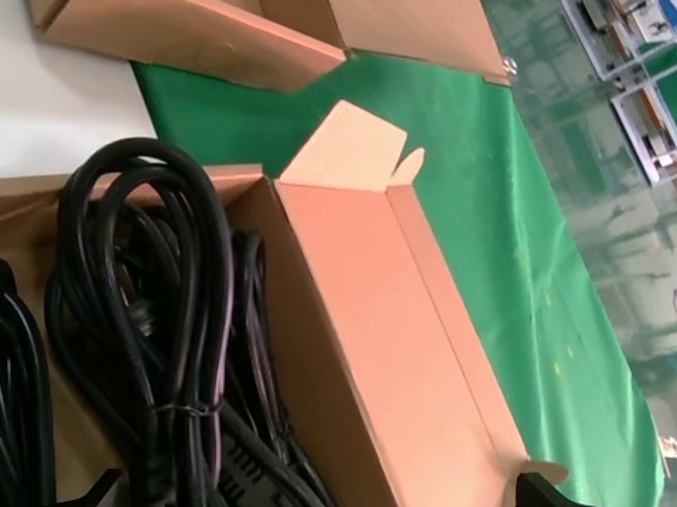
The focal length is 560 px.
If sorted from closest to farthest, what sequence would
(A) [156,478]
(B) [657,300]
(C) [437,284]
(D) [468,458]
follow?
(A) [156,478], (D) [468,458], (C) [437,284], (B) [657,300]

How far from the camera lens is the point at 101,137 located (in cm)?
25.7

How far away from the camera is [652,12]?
465.8 cm

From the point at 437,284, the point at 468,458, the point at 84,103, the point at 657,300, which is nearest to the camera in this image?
the point at 84,103

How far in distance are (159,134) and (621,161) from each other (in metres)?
4.653

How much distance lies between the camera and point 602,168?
3.891 m

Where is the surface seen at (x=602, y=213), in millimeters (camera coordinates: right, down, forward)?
(1628, -244, 3511)

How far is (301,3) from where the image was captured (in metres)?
0.371

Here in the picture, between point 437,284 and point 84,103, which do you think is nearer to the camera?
point 84,103

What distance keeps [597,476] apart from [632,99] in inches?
192.03

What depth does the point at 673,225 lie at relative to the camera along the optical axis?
15.878ft

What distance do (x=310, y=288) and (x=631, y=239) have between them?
13.233 feet

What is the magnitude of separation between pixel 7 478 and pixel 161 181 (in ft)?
0.335

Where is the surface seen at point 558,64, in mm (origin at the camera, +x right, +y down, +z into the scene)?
(1545, -1332, 3984)

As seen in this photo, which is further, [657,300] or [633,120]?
[633,120]

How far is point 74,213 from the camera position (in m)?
0.169

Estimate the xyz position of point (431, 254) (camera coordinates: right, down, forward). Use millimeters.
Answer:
(73, 1, 444)

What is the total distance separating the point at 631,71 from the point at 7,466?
5.270 meters

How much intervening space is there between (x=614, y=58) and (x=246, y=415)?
5.459 meters

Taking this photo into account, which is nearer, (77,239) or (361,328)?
(77,239)

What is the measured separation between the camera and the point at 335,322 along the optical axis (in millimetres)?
263

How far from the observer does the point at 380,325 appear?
317 mm

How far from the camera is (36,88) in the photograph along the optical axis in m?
0.239
